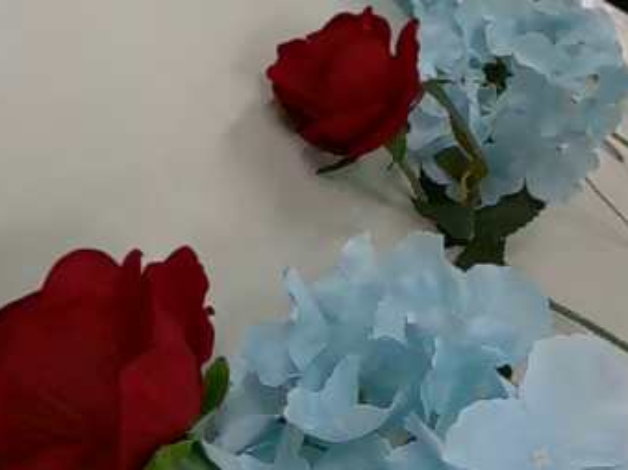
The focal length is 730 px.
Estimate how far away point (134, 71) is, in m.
0.340
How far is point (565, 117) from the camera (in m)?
0.396
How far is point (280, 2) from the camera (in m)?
0.456
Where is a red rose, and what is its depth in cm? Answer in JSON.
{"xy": [87, 380], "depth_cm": 18.9}
